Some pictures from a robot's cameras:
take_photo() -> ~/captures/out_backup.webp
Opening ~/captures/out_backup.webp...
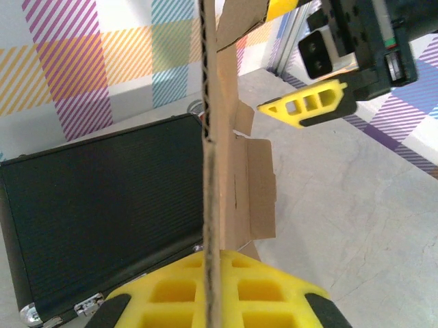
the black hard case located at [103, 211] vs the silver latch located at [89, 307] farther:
black hard case
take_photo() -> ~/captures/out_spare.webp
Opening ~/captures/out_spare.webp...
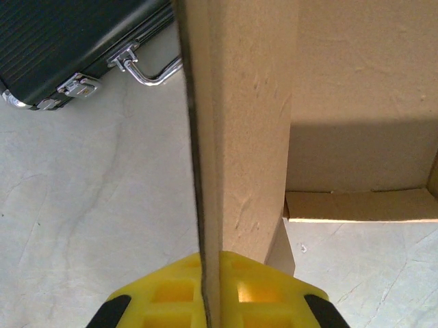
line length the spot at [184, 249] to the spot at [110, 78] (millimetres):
198
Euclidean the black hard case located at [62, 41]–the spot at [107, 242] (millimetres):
208
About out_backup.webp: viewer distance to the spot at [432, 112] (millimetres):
582
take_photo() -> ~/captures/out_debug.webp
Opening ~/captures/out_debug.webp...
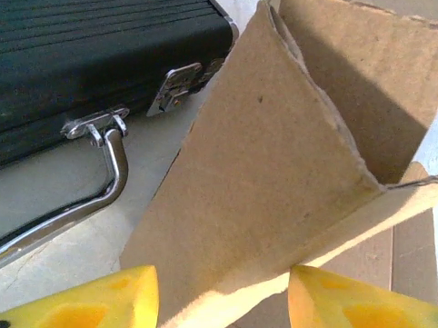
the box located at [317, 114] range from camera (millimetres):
65
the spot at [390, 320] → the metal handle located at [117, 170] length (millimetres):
143
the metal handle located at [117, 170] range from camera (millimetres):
182
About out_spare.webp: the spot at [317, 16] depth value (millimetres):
215
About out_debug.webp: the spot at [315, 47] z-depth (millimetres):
71
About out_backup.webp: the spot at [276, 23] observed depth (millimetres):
671
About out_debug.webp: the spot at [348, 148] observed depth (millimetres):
61
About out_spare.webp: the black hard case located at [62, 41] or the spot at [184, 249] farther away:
spot at [184, 249]
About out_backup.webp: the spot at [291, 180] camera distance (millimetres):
486
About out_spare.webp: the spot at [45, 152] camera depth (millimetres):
294
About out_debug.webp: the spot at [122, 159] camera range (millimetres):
182
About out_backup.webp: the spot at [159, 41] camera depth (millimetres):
464
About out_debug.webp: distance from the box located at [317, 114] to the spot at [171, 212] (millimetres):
66
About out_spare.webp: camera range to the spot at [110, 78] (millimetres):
274
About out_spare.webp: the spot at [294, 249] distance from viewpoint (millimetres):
286
